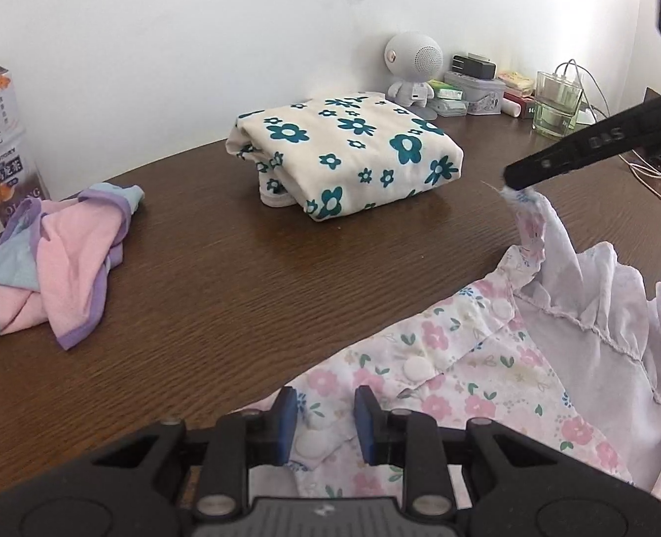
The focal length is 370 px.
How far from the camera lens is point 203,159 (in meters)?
0.379

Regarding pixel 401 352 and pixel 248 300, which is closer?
pixel 401 352

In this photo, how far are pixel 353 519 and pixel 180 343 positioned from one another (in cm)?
16.6

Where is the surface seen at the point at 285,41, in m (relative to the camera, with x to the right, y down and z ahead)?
(-0.056, -0.294, 0.404)

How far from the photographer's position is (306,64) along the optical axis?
44.1 cm

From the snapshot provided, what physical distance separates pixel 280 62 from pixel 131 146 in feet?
0.699

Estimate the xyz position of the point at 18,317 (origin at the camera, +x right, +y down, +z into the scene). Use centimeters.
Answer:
(-22.1, 2.7, 18.9)

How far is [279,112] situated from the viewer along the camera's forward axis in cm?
29.8

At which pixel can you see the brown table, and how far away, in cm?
(237,270), 23.9 cm

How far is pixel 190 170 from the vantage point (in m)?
0.356

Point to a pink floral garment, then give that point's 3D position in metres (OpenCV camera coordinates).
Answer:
[464,364], at (0.070, 0.049, 0.178)

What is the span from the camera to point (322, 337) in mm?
199

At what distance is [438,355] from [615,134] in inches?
5.75

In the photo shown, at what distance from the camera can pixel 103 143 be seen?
0.348 metres

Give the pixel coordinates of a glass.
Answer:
(558, 103)

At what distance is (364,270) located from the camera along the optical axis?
0.791ft

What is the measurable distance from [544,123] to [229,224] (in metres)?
0.547

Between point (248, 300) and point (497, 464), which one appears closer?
point (497, 464)

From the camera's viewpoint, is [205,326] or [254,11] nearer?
[205,326]

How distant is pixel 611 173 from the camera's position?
0.447 metres
